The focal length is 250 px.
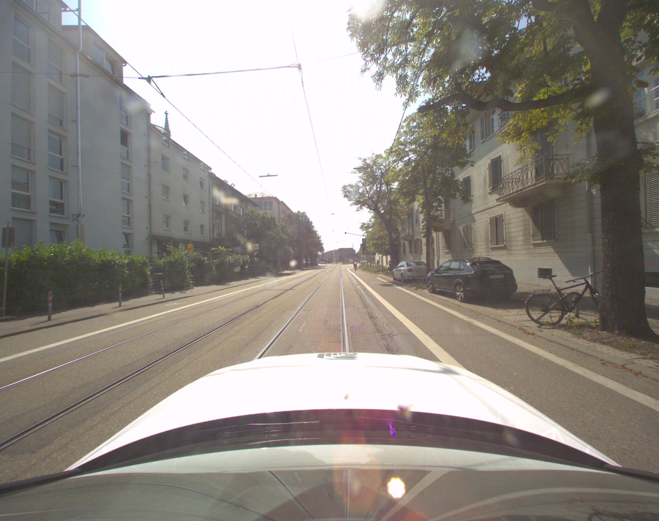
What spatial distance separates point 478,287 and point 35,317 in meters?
14.6

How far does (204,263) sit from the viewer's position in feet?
68.1

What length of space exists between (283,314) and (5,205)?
1645 centimetres

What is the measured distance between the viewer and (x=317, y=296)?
1102 cm

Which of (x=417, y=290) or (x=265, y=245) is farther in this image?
(x=265, y=245)

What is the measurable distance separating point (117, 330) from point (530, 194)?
1630 centimetres

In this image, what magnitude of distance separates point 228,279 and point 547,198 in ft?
79.0

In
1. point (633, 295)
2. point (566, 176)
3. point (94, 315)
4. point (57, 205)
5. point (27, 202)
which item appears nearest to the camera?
point (633, 295)

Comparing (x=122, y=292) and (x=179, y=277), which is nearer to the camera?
(x=122, y=292)

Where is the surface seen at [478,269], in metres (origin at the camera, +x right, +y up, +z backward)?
(4.79, -0.34, -8.20)

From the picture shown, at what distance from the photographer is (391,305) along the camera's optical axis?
8400 millimetres

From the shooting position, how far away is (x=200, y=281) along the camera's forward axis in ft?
68.6

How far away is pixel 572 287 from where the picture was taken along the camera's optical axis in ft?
17.6

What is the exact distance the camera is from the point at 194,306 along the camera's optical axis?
934 centimetres

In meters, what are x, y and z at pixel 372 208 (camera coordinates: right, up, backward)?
(3.27, 4.24, -21.04)

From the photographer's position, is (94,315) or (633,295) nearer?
(633,295)

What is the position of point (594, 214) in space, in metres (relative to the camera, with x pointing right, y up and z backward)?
(9.46, 1.62, -8.97)

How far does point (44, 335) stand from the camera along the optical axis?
6027 millimetres

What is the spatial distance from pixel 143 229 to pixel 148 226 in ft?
2.17

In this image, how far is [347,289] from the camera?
13499 millimetres

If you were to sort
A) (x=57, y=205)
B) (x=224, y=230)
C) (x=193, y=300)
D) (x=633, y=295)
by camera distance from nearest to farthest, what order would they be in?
(x=633, y=295)
(x=193, y=300)
(x=57, y=205)
(x=224, y=230)

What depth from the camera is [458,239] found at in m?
19.3

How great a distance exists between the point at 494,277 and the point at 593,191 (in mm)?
5312
